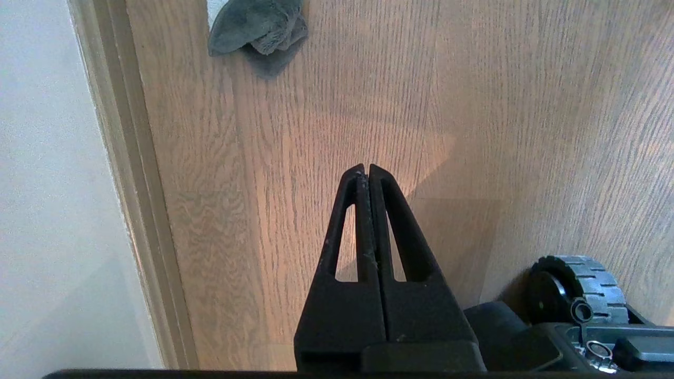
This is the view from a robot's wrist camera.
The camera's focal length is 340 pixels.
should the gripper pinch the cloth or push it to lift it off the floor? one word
Pinch
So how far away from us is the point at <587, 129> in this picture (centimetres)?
46.1
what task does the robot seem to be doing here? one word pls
Tidying
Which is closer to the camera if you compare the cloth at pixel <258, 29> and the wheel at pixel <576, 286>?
cloth
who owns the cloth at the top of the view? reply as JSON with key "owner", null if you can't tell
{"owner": null}
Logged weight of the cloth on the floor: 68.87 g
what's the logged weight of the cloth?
68.87 g
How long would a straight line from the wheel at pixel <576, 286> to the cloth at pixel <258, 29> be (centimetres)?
49.6
